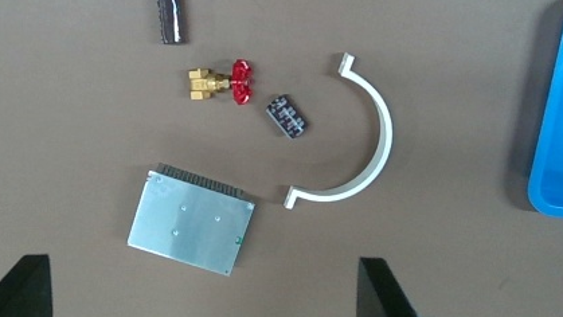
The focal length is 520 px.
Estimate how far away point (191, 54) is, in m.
0.625
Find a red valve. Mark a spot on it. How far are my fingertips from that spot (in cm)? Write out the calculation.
Where the fingertips would meet: at (204, 285), depth: about 16.4 cm
Red valve: at (239, 82), depth: about 58.5 cm
Forward = object depth - fingertip depth = 58.5 - 16.4 = 42.1 cm
Right of the fingertips: about 1.4 cm
Down from the fingertips: about -6.9 cm
Straight-line distance = sqrt(forward^2 + right^2 + down^2) = sqrt(42.1^2 + 1.4^2 + (-6.9)^2) = 42.7 cm
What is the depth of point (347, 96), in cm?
63.1
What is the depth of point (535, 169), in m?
0.610
